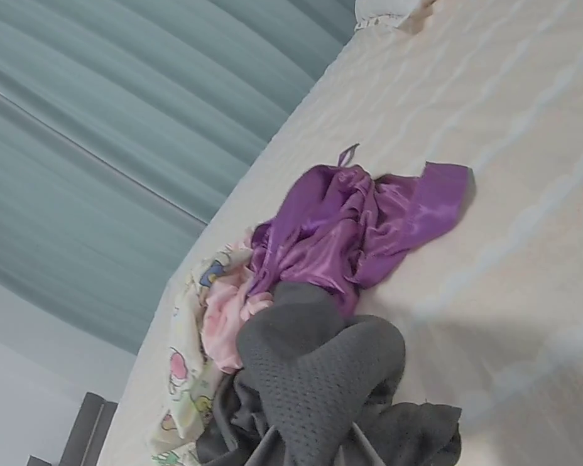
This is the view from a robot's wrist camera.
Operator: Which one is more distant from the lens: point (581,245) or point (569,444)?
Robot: point (581,245)
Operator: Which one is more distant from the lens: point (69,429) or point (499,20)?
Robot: point (69,429)
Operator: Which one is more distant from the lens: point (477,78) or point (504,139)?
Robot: point (477,78)
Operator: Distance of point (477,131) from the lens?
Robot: 252 mm
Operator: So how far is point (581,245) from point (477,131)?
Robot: 152 mm
